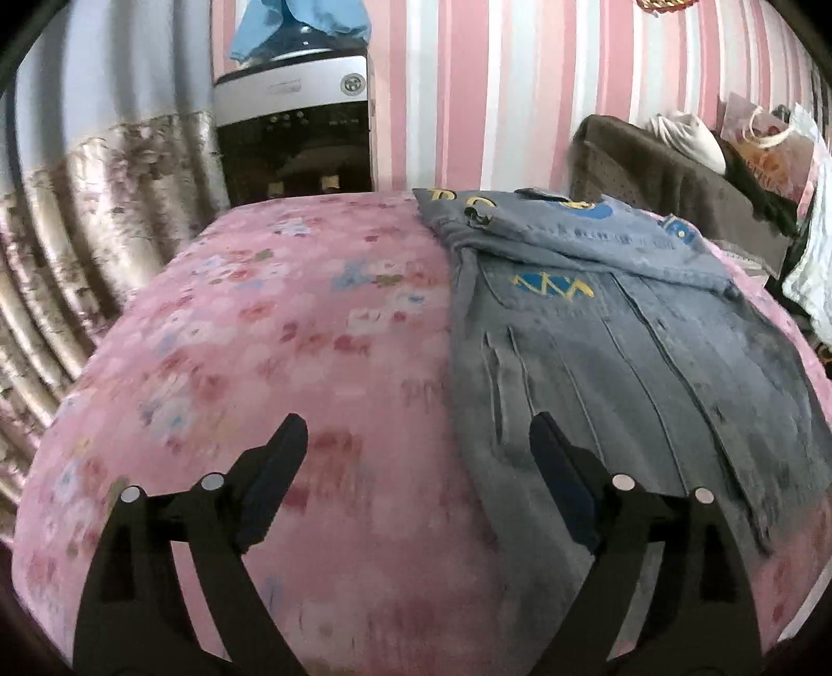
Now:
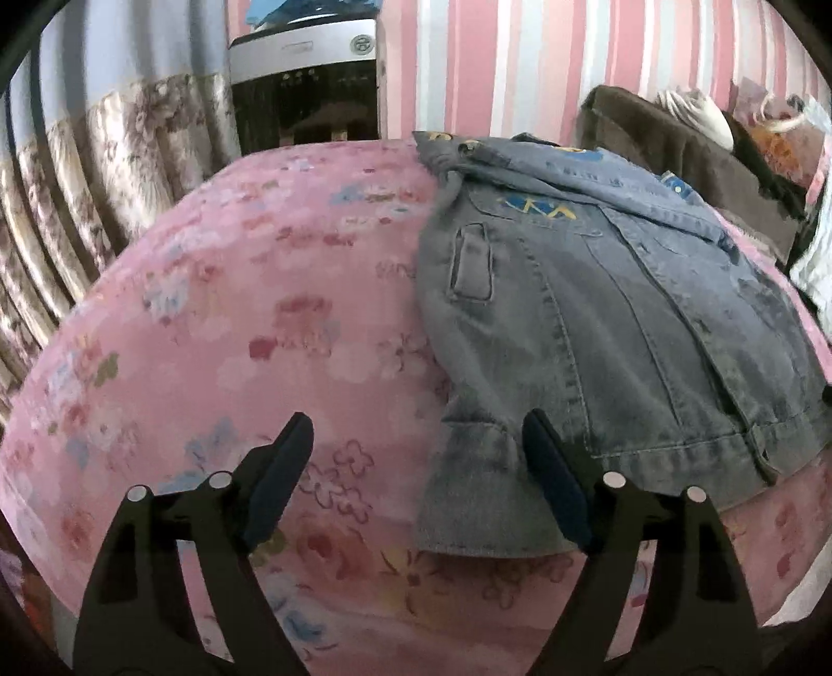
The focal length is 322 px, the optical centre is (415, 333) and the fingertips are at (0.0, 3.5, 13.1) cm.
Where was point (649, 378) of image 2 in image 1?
[672, 488]
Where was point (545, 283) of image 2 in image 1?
[579, 400]
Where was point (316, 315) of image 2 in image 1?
[346, 460]
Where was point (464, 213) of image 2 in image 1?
[485, 308]
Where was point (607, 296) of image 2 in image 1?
[634, 401]
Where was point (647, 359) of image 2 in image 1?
[673, 472]
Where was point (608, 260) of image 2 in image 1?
[631, 351]
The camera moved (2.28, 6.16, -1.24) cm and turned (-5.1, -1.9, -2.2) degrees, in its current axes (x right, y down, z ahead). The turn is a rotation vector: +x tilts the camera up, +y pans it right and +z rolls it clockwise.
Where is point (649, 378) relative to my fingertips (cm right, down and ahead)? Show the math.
Match in image 1: (672, 488)
Lens distortion: too large to triangulate
Depth ≈ 13.7 cm
Right of the camera ≈ 12.5 cm
Down from the camera ≈ 2.4 cm
From the fingertips = (right, down, depth) − fingertips = (12.5, 2.4, 13.7) − (0.0, 3.5, 13.1) = (12.5, -1.1, 0.6) cm
Between the fingers? no
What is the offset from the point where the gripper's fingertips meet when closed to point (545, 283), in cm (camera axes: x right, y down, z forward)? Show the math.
Match in image 1: (579, 400)
Lens distortion: too large to triangulate
Depth ≈ 18.6 cm
Right of the camera ≈ 8.1 cm
Down from the camera ≈ -3.1 cm
From the fingertips = (right, down, depth) − fingertips = (8.1, -3.1, 18.6) − (0.0, 3.5, 13.1) = (8.1, -6.6, 5.5) cm
Between the fingers? no
